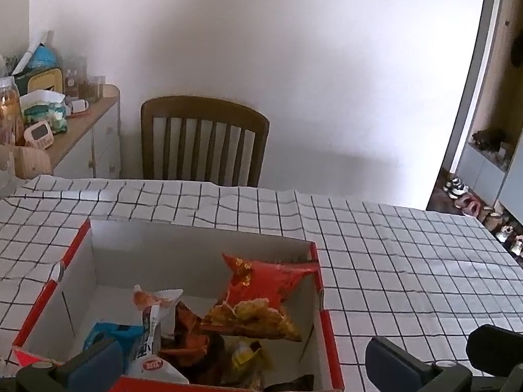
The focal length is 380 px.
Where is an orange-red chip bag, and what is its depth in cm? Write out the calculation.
Position in the image: (249, 311)
Edges: (255, 338), (262, 262)
Size in pixels = √((262 - 255)² + (338 - 262)²) = 76 px
True size ≈ 7.6 cm
Distance from the camera = focal length · true size / size in pixels = 380 · 7.6 / 76 = 38.0 cm
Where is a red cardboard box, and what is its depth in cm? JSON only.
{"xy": [111, 256], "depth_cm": 46.0}
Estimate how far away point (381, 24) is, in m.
1.081
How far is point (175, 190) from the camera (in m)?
0.718
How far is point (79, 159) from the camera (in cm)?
88.6
